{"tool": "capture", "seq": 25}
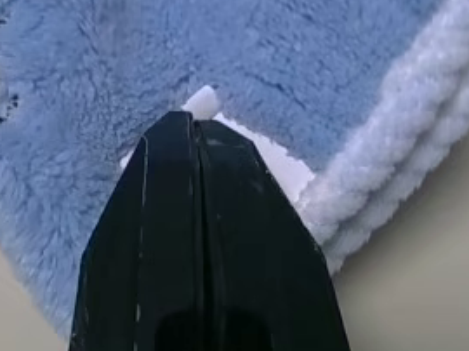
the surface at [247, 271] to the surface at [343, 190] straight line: 4.5 centimeters.
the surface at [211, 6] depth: 14.1 centimeters.
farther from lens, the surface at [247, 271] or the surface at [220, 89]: The surface at [220, 89].
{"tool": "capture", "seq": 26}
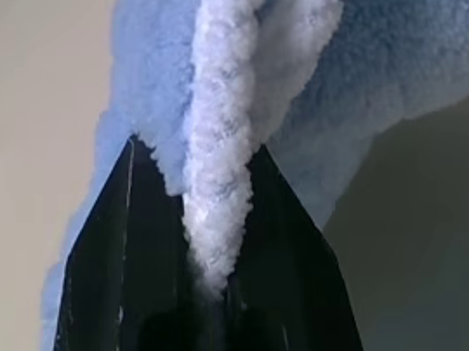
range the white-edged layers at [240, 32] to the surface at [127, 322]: 4.1 centimeters.
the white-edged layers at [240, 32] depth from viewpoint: 9.3 centimeters.
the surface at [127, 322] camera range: 7.8 centimeters.
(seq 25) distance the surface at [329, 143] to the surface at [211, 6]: 3.7 centimeters.
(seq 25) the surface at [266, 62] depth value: 13.7 centimeters.
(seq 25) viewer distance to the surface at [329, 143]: 13.3 centimeters.
